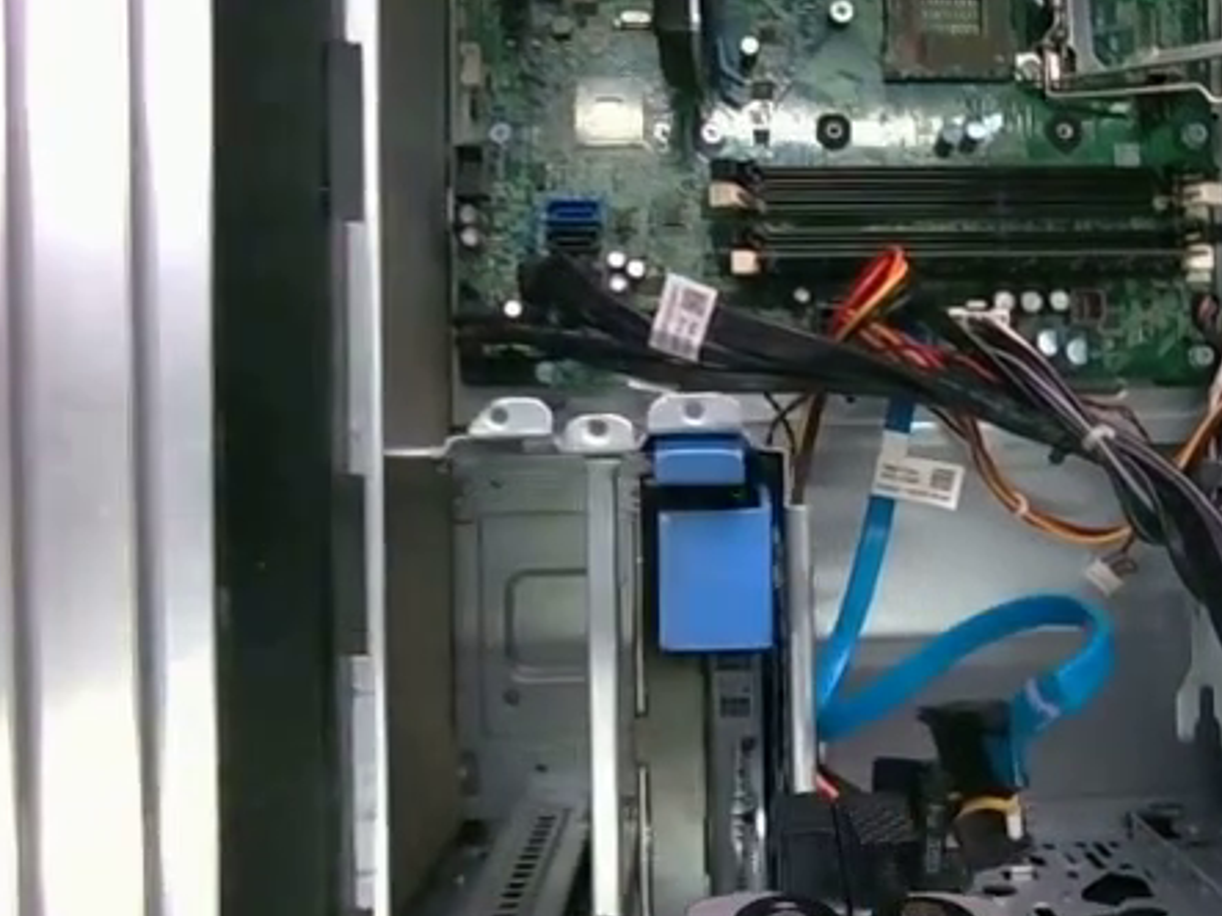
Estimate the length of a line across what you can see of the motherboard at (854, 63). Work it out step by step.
Actual size ≈ 23.4 cm
Endpoints: (456, 60), (1207, 66)
Size in pixels = √((1207 − 456)² + (66 − 60)²) = 751 px
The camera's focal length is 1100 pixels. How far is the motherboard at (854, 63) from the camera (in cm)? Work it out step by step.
Distance from the camera = focal length × actual size / size in pixels = 1100 × 23.4 / 751 = 34.3 cm
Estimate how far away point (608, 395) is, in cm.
34.6
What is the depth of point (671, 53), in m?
0.298
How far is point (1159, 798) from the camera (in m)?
0.362
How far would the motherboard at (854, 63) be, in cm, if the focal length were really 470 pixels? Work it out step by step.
Distance from the camera = focal length × actual size / size in pixels = 470 × 23.4 / 751 = 14.6 cm
